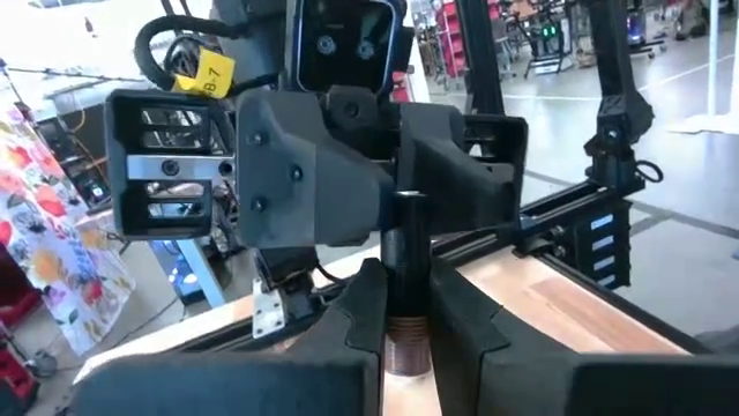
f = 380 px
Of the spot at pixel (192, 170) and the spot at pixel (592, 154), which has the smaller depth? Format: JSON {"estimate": "spot at pixel (192, 170)"}
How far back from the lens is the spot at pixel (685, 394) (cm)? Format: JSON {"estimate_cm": 3.5}
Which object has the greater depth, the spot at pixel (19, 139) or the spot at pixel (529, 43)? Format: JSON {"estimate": "spot at pixel (529, 43)"}
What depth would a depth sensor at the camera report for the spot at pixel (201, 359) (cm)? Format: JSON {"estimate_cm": 3.5}
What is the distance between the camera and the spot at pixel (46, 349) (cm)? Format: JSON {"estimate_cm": 193.6}
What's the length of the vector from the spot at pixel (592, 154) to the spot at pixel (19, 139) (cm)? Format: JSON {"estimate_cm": 285.6}
